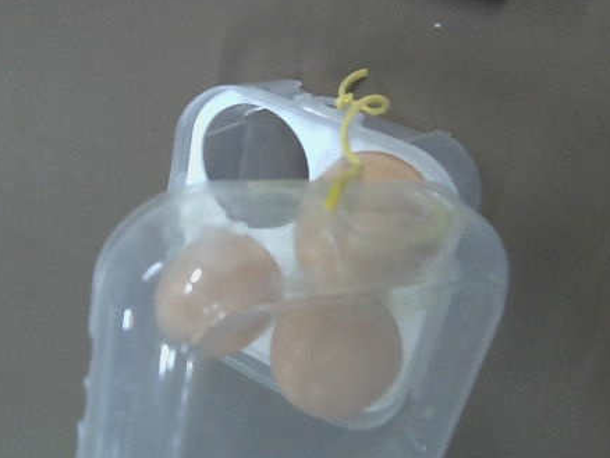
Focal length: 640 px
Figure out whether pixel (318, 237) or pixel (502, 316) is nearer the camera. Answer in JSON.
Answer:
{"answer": "pixel (318, 237)"}
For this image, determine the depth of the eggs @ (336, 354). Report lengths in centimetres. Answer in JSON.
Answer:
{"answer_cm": 19.8}
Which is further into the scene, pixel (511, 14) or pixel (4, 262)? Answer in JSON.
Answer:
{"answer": "pixel (4, 262)"}
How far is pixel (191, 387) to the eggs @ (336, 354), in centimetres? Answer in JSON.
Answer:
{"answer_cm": 5.1}
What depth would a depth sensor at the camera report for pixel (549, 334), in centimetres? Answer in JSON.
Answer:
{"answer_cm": 21.9}
